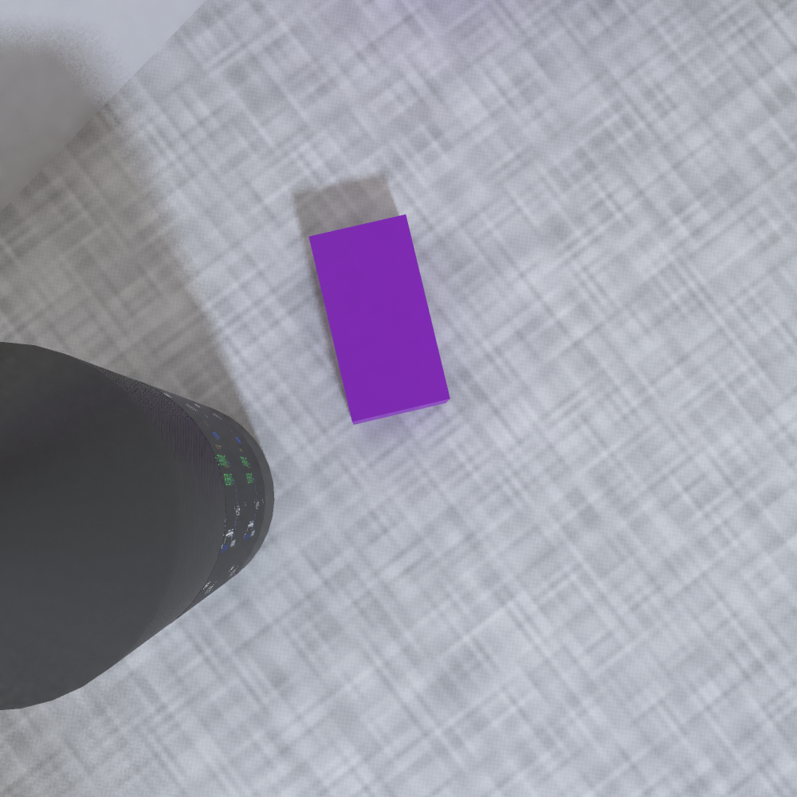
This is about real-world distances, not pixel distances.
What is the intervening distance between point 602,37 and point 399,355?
18.6 cm

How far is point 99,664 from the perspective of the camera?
24.8cm

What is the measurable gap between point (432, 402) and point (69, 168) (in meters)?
0.204

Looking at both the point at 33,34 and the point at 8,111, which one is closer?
the point at 33,34

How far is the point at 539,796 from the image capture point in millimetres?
480

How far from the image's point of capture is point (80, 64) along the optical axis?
0.452 metres

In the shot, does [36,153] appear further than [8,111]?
Yes

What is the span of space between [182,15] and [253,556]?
25.3 centimetres

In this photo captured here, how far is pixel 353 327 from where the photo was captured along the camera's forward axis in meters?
0.462

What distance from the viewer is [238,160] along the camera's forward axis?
19.56 inches

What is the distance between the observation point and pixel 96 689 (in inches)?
18.87

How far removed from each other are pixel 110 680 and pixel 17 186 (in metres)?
0.230

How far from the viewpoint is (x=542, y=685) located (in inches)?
19.02

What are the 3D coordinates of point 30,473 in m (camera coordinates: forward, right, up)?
(0.217, -0.075, -0.015)

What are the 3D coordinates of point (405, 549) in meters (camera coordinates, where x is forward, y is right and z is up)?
(0.486, 0.003, -0.069)

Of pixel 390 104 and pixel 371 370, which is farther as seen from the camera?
pixel 390 104

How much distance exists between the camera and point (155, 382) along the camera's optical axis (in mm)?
489
